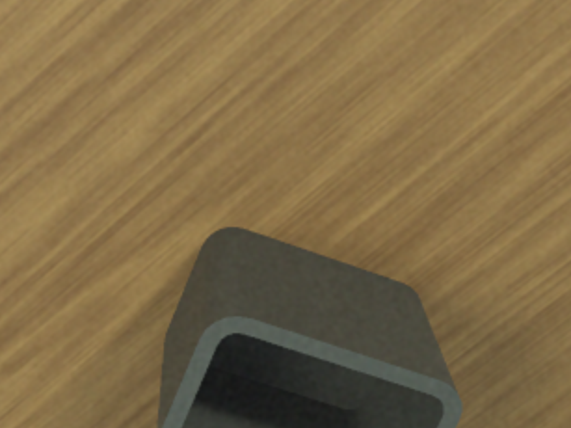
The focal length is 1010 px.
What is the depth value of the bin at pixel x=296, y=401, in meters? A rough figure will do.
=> 0.46
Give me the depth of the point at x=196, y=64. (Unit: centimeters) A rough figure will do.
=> 40
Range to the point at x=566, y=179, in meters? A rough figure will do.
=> 0.43
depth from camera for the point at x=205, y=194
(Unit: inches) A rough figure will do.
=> 17
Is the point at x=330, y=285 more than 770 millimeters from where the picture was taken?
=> No
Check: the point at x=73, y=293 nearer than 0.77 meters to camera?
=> Yes
